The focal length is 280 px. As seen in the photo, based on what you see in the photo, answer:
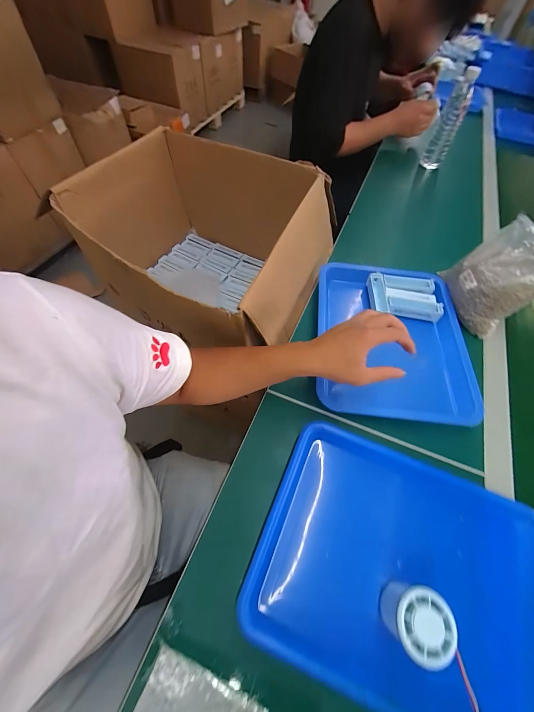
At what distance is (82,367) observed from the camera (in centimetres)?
21.5

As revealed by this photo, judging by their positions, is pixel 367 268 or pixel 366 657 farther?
pixel 367 268

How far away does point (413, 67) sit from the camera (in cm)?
103.3

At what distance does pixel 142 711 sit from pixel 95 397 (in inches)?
12.61

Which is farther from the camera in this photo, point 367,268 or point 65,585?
point 367,268

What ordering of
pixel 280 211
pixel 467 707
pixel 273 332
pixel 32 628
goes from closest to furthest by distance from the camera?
pixel 32 628, pixel 467 707, pixel 273 332, pixel 280 211

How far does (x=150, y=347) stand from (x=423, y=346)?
46.5 cm

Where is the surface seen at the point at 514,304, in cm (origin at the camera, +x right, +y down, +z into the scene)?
(44.2, -9.3, 47.1)

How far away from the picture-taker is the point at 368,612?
0.32 meters

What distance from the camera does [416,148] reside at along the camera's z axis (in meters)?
0.91

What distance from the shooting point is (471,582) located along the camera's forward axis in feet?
1.07

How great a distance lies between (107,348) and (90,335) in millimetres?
17

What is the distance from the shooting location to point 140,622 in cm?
41.1

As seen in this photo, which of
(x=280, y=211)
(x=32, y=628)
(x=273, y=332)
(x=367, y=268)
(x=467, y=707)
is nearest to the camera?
(x=32, y=628)

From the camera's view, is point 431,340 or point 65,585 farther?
point 431,340

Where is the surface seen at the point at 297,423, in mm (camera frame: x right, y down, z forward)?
(55, 112, 466)

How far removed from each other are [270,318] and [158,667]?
17.54 inches

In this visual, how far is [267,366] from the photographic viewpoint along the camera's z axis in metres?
0.38

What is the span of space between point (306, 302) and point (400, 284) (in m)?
0.20

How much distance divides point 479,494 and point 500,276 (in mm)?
363

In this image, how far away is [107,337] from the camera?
24.0 cm

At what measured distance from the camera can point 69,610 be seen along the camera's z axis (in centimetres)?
27.0

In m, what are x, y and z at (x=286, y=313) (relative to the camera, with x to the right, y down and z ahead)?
(0.038, -0.080, 0.510)
